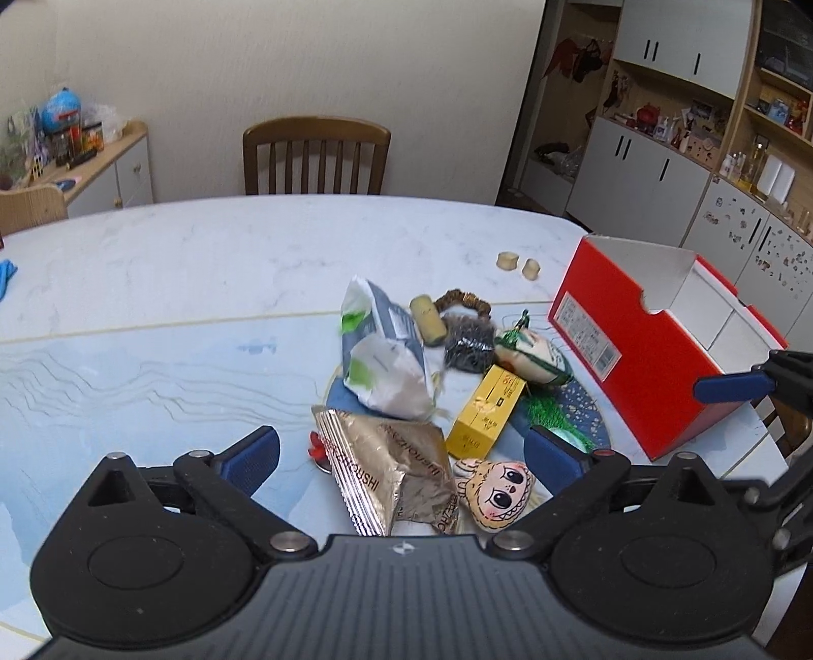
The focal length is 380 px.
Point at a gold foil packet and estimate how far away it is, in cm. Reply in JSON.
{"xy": [391, 468], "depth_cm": 19.3}
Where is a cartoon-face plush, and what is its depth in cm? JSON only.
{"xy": [495, 491], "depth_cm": 21.2}
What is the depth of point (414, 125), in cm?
112.4
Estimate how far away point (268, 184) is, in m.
1.065
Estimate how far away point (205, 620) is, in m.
0.037
